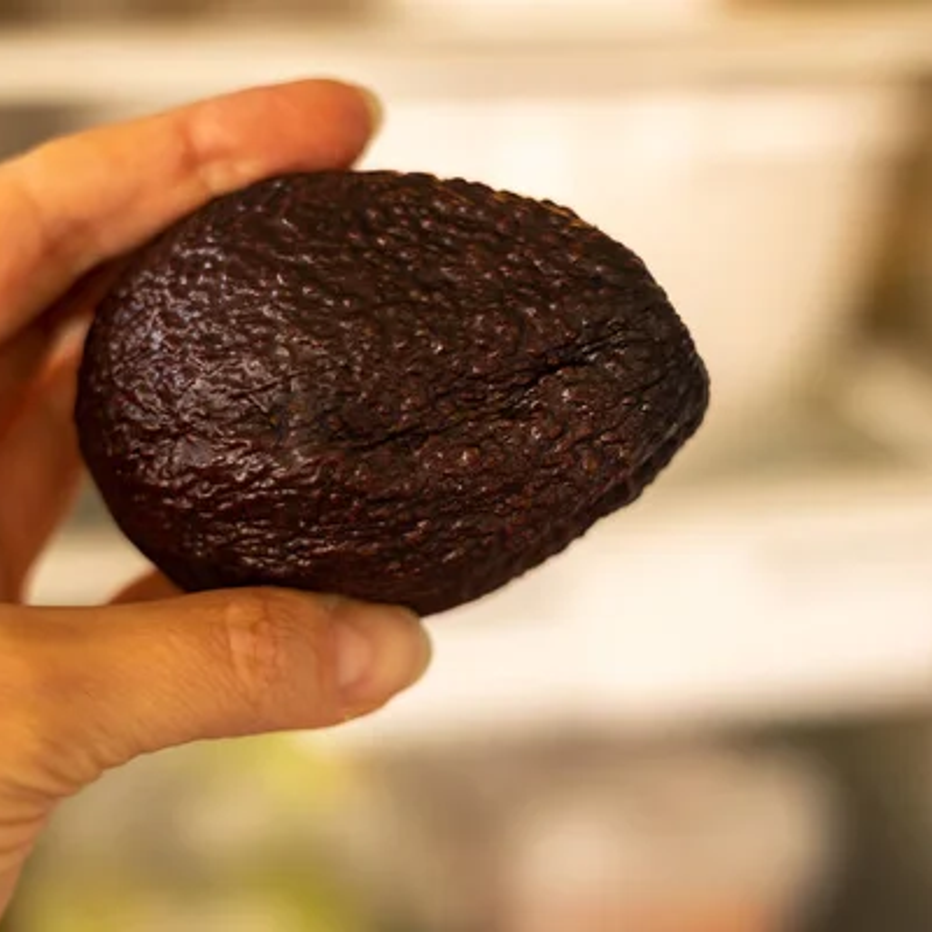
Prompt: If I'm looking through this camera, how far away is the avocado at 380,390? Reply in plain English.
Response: Judging by eye, the avocado at 380,390 is 33.1 centimeters from the camera.

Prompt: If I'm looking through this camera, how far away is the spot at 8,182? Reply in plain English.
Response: Judging by eye, the spot at 8,182 is 40.2 centimeters from the camera.

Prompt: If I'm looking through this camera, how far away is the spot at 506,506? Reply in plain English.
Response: Judging by eye, the spot at 506,506 is 33.8 centimeters from the camera.

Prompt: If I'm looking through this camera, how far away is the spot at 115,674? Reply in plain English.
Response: Judging by eye, the spot at 115,674 is 32.8 centimeters from the camera.

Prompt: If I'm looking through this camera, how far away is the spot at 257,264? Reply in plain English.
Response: Judging by eye, the spot at 257,264 is 34.0 centimeters from the camera.

